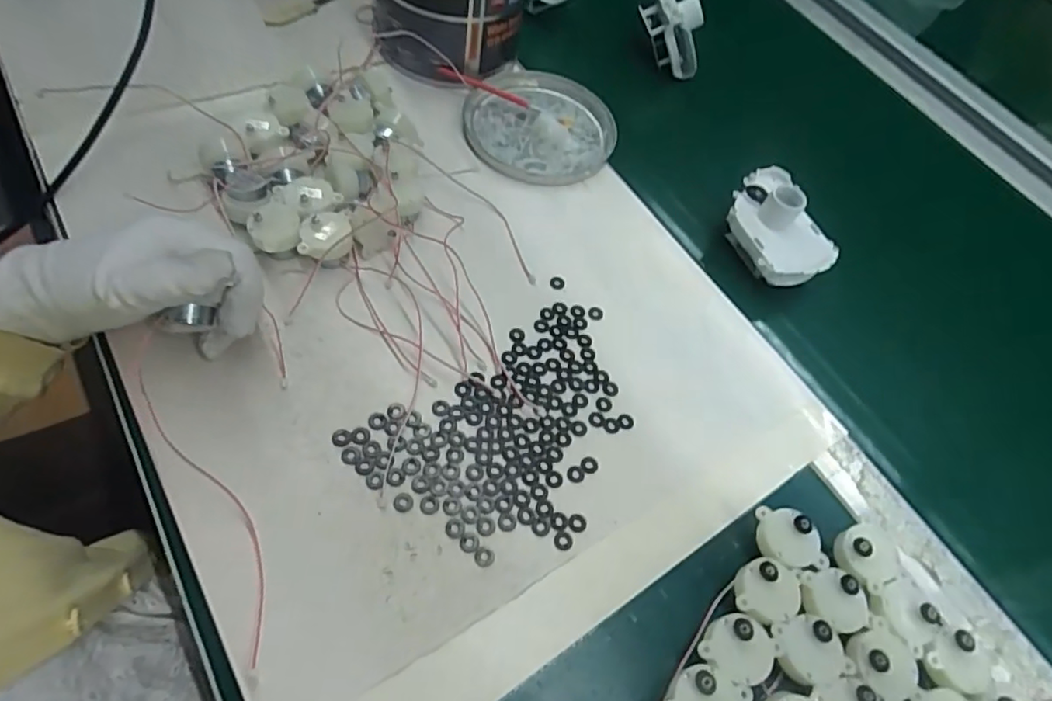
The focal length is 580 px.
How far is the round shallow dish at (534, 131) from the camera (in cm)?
50.1
